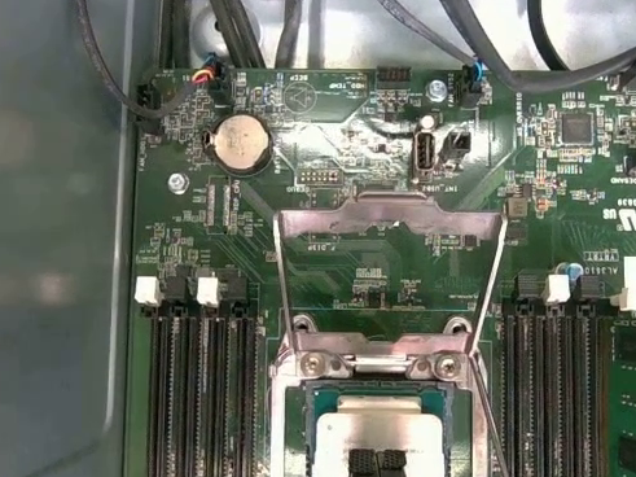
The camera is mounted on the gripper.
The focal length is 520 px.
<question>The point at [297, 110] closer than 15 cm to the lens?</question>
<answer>No</answer>
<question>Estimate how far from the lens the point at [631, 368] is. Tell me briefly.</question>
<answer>Somewhere near 15.5 cm.</answer>
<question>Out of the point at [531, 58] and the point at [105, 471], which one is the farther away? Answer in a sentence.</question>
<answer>The point at [531, 58] is deeper.</answer>
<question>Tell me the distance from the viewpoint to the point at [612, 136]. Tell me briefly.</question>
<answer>About 18.5 cm from the camera.</answer>
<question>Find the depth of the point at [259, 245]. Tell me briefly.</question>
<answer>18.8 cm, roughly.</answer>
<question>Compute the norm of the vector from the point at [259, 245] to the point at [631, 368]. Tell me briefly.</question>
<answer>Roughly 13.1 cm in a straight line.</answer>
